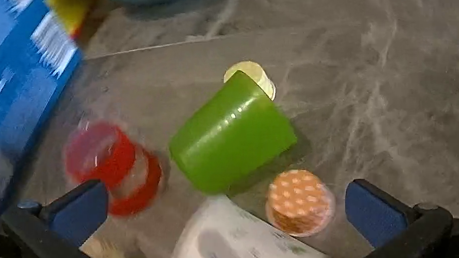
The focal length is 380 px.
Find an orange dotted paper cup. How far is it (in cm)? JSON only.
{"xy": [301, 204], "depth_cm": 24.4}
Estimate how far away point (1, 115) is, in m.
0.36
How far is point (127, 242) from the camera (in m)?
0.29
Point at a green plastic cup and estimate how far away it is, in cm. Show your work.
Position in the image: (237, 131)
Opposite edges: (185, 174), (272, 101)
Size in pixels = sqrt((272 - 185)**2 + (174 - 101)**2) = 114 px
Physical size ~ 8.1 cm
Depth = focal length * physical size / size in pixels = 380 * 8.1 / 114 = 27.0 cm
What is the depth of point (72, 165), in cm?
27.6
